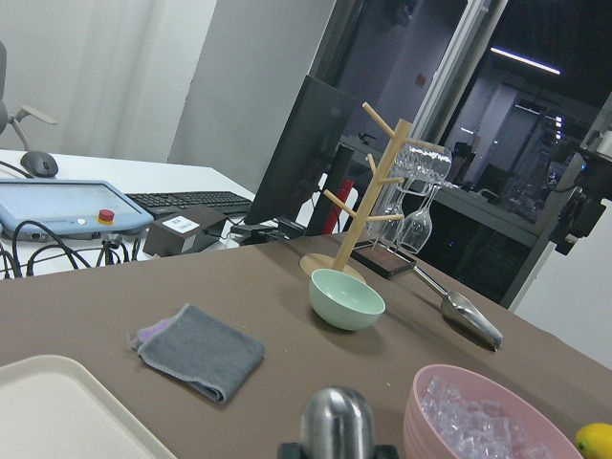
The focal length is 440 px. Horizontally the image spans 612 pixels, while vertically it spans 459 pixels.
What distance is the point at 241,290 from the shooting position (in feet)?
2.339

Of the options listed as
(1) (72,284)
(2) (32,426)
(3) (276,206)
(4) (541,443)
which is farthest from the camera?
(3) (276,206)

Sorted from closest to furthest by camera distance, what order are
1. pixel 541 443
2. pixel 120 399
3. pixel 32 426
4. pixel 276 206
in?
pixel 32 426
pixel 120 399
pixel 541 443
pixel 276 206

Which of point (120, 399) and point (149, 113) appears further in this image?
point (149, 113)

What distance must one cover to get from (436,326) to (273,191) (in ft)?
1.437

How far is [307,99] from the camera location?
2.898 ft

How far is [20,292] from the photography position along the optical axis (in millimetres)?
505

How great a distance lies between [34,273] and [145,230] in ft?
1.113

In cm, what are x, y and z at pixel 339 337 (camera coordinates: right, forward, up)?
(5.3, 70.3, -16.6)

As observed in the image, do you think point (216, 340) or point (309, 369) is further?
point (309, 369)

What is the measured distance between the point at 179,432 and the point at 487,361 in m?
0.624

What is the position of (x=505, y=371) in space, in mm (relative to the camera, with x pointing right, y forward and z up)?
(370, 828, -260)

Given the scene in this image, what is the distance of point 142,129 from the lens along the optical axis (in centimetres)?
223.2

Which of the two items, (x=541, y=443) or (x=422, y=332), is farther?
(x=422, y=332)

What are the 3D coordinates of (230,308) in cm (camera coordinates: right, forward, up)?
(-11.1, 65.3, -11.2)

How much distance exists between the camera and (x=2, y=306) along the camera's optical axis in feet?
1.549

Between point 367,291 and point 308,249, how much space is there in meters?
0.257

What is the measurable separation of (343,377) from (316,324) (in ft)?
0.395

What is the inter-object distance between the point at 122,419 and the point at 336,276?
1.507 ft

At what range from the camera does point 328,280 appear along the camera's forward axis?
78.5 cm

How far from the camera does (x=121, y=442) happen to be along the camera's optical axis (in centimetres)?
38.2

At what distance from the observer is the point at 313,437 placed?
0.478ft

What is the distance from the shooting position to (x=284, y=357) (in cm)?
59.2
